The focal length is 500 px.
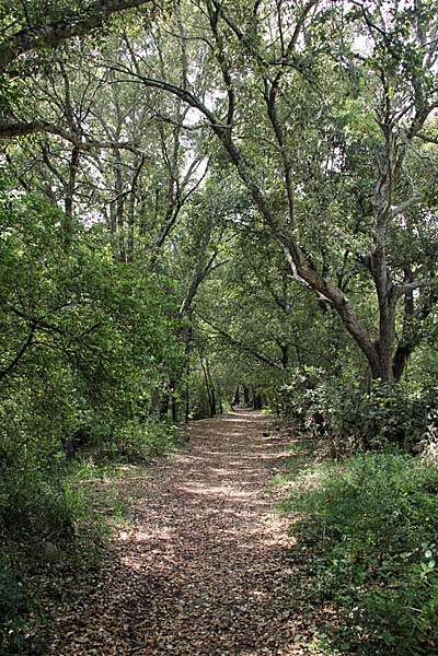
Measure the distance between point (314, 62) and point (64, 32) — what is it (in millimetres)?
3810

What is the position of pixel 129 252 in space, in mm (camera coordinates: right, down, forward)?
(-2311, -1971, 12891)

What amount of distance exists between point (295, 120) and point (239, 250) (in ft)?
25.9

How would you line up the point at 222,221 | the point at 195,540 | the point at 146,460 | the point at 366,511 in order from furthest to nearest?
the point at 222,221 → the point at 146,460 → the point at 195,540 → the point at 366,511

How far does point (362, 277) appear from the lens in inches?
596

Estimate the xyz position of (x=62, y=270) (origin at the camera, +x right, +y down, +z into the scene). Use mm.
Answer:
(-1482, -546, 4727)

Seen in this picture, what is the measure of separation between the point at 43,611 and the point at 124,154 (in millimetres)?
13602

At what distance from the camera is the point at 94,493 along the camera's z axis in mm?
8734

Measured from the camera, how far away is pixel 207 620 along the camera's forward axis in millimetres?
4555

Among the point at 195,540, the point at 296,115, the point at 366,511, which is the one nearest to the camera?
the point at 366,511

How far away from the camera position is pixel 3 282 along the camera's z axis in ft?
14.0

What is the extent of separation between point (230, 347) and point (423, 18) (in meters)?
14.9

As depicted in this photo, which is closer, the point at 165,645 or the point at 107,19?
the point at 165,645

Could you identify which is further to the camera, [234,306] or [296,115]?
[234,306]

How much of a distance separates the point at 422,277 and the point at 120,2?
10026 millimetres

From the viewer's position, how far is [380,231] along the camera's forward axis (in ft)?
35.5

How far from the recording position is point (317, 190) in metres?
10.9

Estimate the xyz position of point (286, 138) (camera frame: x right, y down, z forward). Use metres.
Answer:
(1.27, -3.59, 9.41)

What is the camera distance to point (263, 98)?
9438 mm

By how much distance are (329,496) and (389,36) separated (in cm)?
575

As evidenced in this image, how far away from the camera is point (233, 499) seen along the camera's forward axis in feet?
30.5

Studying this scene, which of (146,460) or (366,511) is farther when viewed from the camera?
(146,460)

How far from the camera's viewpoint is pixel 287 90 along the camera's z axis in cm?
811
